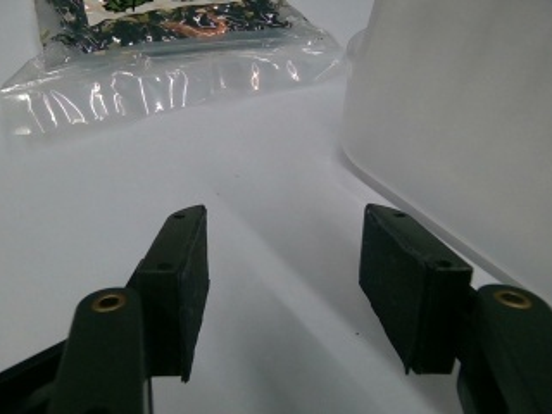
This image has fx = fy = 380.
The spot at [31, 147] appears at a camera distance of 0.18 meters.
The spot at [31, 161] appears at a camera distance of 0.17 meters.
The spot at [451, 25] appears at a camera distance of 0.10 meters.
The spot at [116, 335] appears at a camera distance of 0.06 meters.
